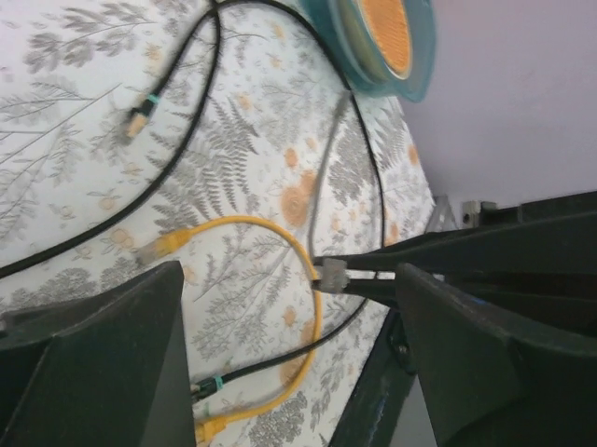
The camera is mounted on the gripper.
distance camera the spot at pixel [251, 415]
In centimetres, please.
31.1
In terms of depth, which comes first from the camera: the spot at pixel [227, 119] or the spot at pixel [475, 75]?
spot at pixel [227, 119]
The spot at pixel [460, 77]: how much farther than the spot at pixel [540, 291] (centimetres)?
49.8
